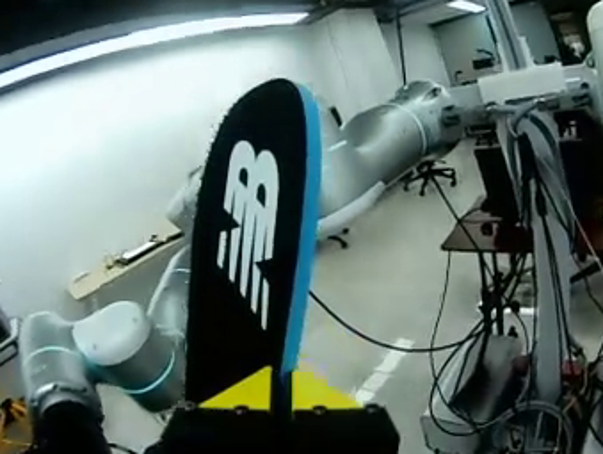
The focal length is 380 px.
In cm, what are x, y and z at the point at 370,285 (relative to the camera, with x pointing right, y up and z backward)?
(50.0, -41.7, -263.9)

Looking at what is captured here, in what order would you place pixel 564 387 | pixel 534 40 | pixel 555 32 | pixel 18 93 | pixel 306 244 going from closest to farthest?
1. pixel 306 244
2. pixel 564 387
3. pixel 18 93
4. pixel 555 32
5. pixel 534 40

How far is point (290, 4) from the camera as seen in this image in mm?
3736

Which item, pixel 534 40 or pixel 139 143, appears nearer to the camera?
pixel 139 143

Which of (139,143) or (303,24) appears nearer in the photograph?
(139,143)

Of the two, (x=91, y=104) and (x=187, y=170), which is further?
(x=187, y=170)

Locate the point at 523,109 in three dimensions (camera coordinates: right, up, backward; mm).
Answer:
(376, 198, -530)

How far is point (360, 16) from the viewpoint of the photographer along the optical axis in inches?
175.82

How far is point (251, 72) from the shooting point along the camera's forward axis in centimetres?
389.5

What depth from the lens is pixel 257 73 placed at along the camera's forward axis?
3935 millimetres

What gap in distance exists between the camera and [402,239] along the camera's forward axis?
10.395 ft

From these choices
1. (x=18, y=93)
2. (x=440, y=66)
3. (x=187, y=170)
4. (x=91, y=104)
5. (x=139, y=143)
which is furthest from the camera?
(x=440, y=66)

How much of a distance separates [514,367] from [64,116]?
11.140ft

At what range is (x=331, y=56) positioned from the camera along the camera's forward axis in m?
4.751

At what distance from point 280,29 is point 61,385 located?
15.323ft

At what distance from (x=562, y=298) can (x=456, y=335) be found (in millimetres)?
1235

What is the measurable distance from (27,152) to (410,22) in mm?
5526

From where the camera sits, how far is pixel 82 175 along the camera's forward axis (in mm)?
2693

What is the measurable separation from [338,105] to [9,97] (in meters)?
3.796

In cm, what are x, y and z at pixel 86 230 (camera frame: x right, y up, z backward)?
(-174.9, -2.0, -270.3)

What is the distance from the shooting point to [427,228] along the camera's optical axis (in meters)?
3.187

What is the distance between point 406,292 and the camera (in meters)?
2.389

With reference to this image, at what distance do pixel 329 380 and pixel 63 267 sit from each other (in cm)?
222.6
